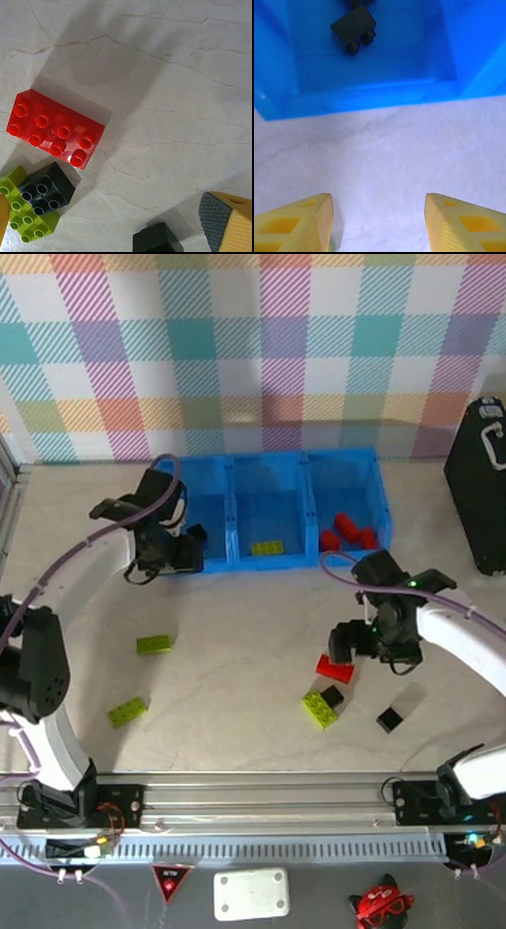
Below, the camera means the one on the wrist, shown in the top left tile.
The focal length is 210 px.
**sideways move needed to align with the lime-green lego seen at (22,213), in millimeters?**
68 to the left

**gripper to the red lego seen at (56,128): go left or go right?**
left

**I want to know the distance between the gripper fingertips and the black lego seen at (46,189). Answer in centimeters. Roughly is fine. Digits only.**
8

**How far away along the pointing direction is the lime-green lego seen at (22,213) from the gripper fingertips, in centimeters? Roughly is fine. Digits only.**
6

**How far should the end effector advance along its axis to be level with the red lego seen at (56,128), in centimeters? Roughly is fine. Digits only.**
6

